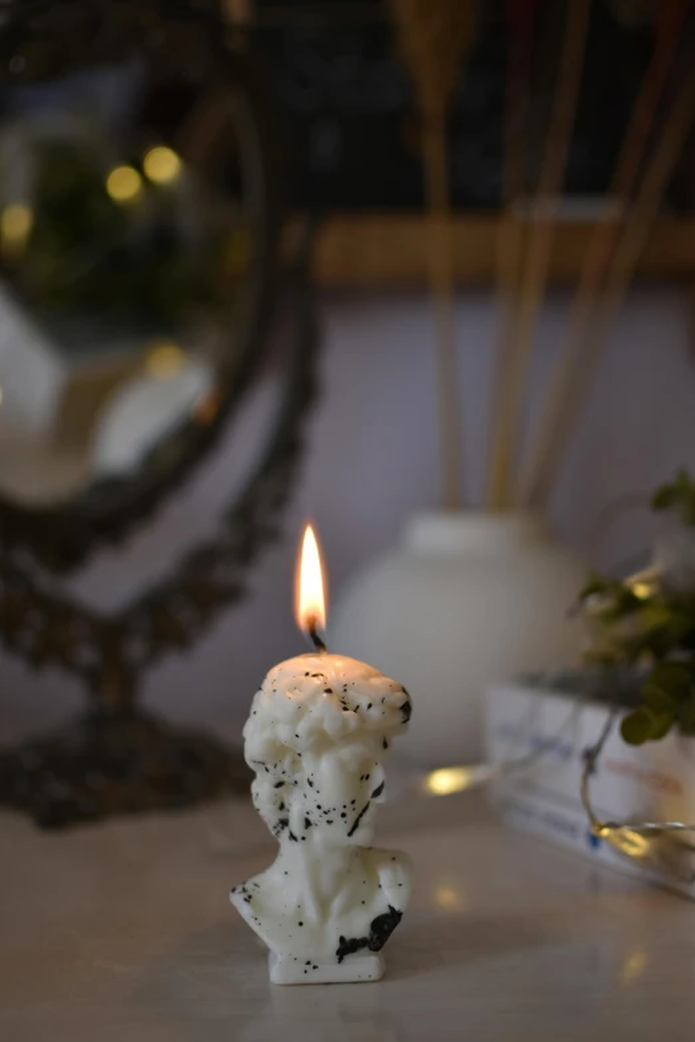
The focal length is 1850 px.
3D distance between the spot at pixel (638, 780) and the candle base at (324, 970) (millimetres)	119
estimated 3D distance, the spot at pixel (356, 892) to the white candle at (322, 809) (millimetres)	24
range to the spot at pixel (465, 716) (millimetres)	641
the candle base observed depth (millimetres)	431
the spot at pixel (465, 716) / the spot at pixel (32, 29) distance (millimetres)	270
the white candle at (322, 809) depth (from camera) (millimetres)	428
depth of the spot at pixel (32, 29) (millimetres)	598
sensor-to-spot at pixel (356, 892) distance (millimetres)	436
